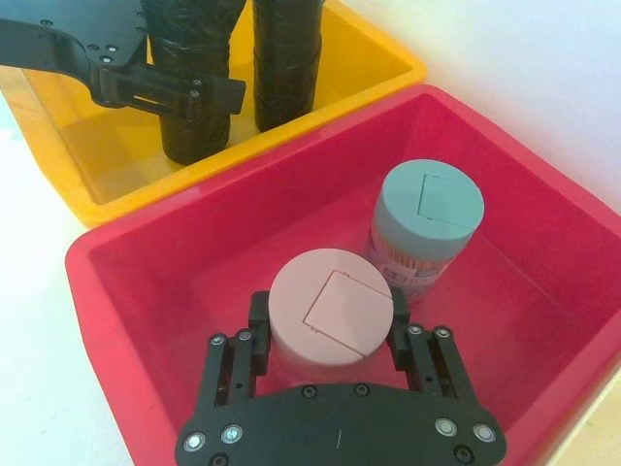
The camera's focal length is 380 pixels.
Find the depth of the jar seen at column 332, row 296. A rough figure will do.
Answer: 16 cm
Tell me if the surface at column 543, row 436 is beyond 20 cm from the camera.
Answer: No
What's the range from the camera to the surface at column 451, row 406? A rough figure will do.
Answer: 11 cm
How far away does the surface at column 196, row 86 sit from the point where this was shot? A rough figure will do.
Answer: 20 cm
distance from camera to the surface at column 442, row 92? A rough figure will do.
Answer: 25 cm
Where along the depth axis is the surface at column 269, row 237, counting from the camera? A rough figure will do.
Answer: 26 cm
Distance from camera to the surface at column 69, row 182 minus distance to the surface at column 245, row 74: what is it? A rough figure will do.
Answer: -15 cm
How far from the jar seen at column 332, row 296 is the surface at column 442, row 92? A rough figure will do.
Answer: 17 cm
